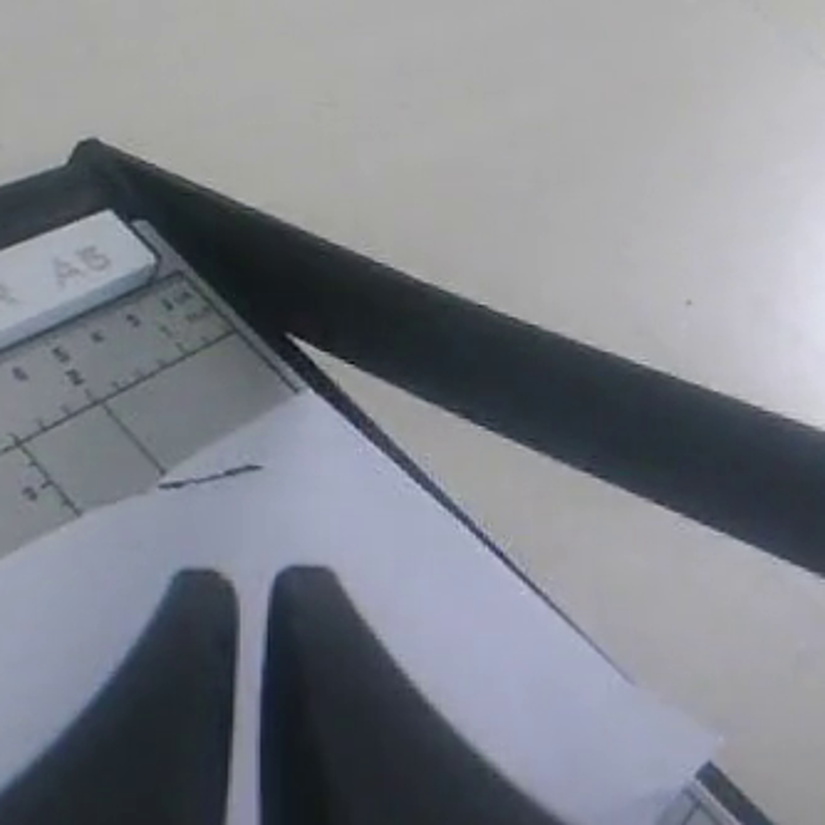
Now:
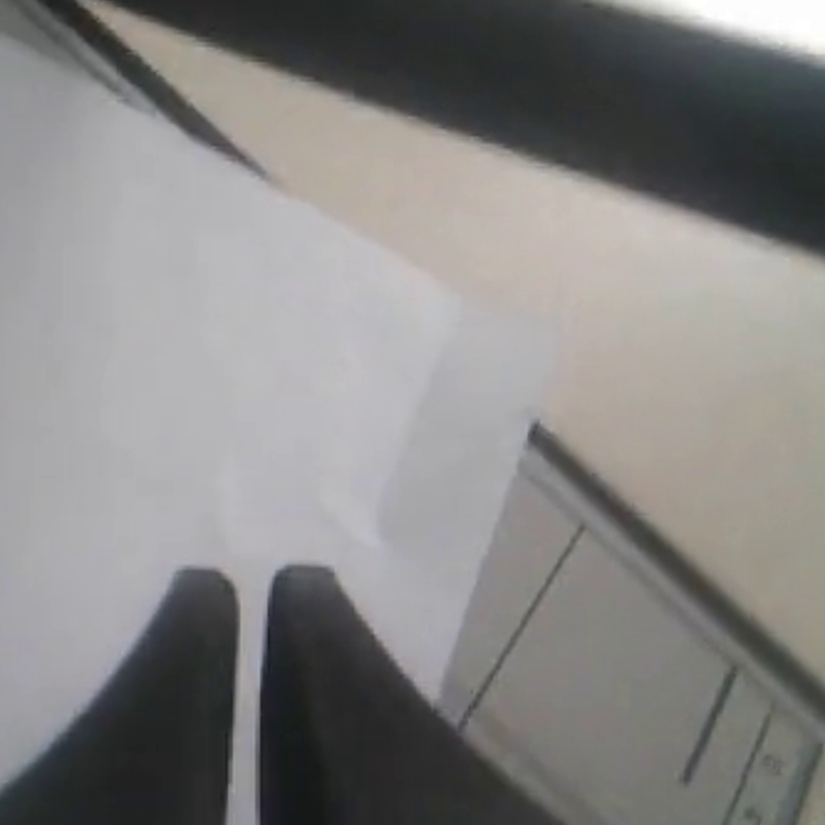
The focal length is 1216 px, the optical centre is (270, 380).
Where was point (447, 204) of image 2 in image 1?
[593, 517]
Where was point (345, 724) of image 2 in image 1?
on the gripper
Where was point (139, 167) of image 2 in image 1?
[332, 475]
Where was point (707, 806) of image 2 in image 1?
out of view
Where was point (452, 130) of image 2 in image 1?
[581, 468]
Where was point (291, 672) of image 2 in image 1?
on the gripper
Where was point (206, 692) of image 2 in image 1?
on the gripper
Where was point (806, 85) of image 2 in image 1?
out of view
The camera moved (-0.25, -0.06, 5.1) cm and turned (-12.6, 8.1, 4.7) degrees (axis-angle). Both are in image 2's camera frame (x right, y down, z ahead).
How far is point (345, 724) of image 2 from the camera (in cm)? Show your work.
In image 1: it moves with the camera, so can't triangulate
Estimated depth ≈ 8.3 cm
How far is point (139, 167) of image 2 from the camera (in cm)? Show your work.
In image 1: (332, 475)
Lens distortion: small
With the camera's turn undone = (332, 475) rotated by (12.6, -8.1, -4.7) degrees = (156, 208)
Parallax in y = 208 - 167 = 41 px
Pixels from centre = 208 - 380 = -172 px
Depth = (focal length × move down - pixels from centre × move ahead) / parallax = (1216 × (-0.06) - (-172) × 5.1) / 41 = (-72.96 - (-877.2)) / 41 = 804.24 / 41 = 19.6 cm
